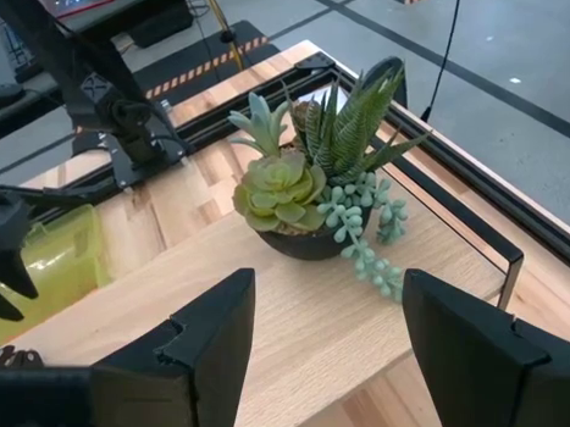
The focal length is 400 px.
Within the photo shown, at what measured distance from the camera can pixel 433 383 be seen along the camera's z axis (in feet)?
0.29

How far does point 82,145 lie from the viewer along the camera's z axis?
82.1cm

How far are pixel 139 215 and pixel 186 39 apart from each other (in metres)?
2.85

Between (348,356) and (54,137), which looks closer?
(348,356)

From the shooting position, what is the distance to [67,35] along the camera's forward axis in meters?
0.55

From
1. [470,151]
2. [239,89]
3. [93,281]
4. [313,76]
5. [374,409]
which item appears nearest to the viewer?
[374,409]

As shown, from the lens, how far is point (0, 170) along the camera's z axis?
254.1 centimetres

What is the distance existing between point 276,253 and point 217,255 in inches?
2.10

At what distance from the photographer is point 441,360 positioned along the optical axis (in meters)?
0.08

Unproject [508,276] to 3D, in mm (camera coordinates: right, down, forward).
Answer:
(148, 42, 257)

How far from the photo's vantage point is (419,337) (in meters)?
0.10

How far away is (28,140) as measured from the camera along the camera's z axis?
8.798 ft

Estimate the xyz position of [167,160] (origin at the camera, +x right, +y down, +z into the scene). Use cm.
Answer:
(-20.0, -9.0, 68.4)

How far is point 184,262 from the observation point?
0.35m

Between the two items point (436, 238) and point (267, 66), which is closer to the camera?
point (436, 238)

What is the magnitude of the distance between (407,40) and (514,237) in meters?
2.20

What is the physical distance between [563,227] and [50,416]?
0.50 m

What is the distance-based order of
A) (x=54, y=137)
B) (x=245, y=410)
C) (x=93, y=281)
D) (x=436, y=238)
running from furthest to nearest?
1. (x=54, y=137)
2. (x=93, y=281)
3. (x=436, y=238)
4. (x=245, y=410)

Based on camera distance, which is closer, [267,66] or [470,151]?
[267,66]

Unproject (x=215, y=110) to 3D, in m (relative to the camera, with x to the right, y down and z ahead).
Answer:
(-0.132, -0.196, 0.760)

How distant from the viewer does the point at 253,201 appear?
270 mm

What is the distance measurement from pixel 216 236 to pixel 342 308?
13.7 centimetres

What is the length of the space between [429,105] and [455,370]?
201.8 cm
